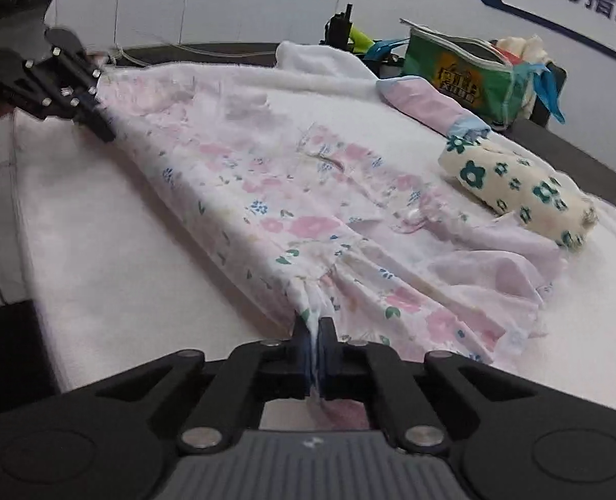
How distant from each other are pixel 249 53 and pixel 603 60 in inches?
90.45

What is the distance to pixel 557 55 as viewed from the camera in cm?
186.9

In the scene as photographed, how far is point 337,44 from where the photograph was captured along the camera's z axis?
34.68 inches

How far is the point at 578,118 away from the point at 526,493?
269.1 centimetres

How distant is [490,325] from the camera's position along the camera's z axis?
0.178 m

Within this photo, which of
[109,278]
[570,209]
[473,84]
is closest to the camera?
[109,278]

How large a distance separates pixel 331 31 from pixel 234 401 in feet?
3.266

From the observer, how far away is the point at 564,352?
22.6cm

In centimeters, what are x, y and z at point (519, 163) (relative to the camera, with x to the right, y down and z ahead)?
(21.9, -8.9, 34.6)

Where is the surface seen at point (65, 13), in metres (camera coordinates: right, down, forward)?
(-1.234, -1.169, 1.349)

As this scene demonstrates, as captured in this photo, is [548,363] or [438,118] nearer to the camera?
[548,363]

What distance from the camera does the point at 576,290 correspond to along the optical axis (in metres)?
0.289

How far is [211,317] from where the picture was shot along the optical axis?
0.207 metres

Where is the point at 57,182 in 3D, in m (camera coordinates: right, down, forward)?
(-0.215, -0.055, 0.273)

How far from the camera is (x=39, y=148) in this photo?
306mm

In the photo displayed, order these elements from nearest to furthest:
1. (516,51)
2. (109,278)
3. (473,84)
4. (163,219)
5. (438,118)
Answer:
(109,278) → (163,219) → (438,118) → (473,84) → (516,51)

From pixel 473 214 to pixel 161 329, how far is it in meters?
0.304

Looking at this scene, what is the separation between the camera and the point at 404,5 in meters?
2.506

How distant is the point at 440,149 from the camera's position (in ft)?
1.604

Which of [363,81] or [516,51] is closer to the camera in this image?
[363,81]

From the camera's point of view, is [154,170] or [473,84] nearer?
[154,170]

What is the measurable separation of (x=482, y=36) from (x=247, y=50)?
2211 millimetres

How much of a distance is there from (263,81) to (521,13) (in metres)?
2.441
